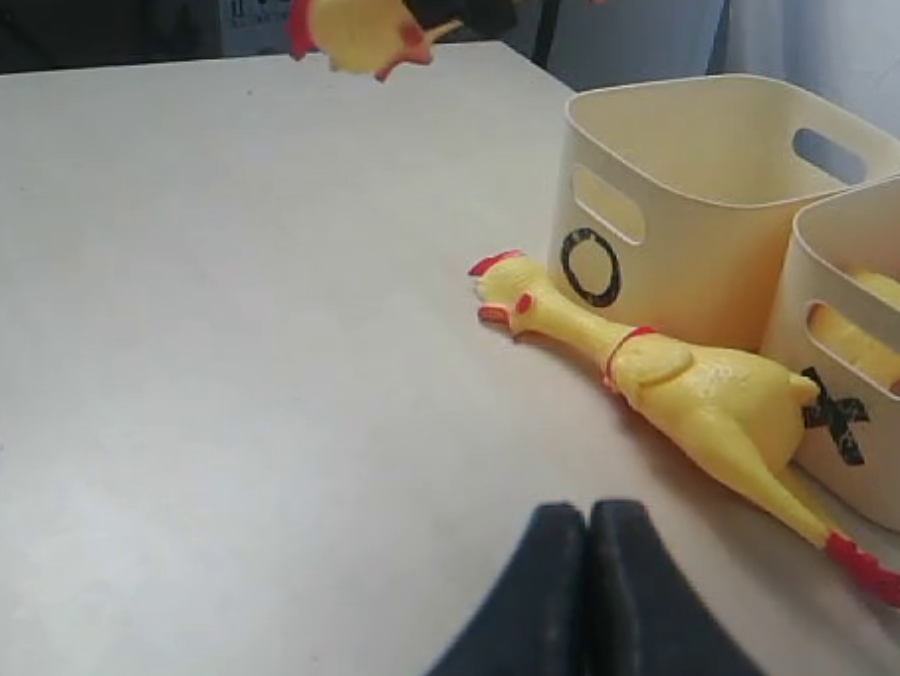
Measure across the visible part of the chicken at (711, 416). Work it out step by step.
Actual span ≈ 7.1 cm
Endpoints: (686, 453), (754, 356)
Span in the image = √((754 − 686)² + (453 − 356)²) = 118 px
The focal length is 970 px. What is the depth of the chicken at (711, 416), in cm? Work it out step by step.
Depth = focal length × actual span ÷ span in the image = 970 × 7.1 ÷ 118 = 58.4 cm
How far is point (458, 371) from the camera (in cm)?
64.2
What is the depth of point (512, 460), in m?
0.582
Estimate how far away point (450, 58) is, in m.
1.102
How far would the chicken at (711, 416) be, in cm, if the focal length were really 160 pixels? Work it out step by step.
Depth = focal length × actual span ÷ span in the image = 160 × 7.1 ÷ 118 = 9.6 cm
